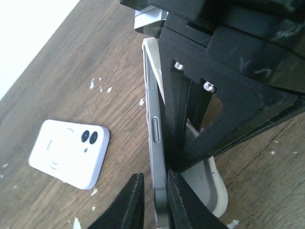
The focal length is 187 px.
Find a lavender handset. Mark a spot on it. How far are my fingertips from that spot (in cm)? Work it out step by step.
Where the fingertips would meet: at (155, 184), depth ≈ 9.5 cm
Lavender handset: at (69, 153), depth ≈ 24.2 cm
Forward = object depth - fingertip depth = 24.2 - 9.5 = 14.7 cm
Right of the fingertips ≈ -11.1 cm
Down from the fingertips ≈ 1.4 cm
Straight-line distance = sqrt(forward^2 + right^2 + down^2) = sqrt(14.7^2 + (-11.1)^2 + 1.4^2) = 18.5 cm
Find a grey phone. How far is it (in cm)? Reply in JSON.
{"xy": [155, 129], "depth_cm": 11.4}
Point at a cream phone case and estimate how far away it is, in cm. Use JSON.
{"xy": [209, 188], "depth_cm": 10.3}
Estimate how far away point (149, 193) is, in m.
0.179
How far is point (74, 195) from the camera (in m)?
0.227
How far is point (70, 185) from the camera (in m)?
0.237
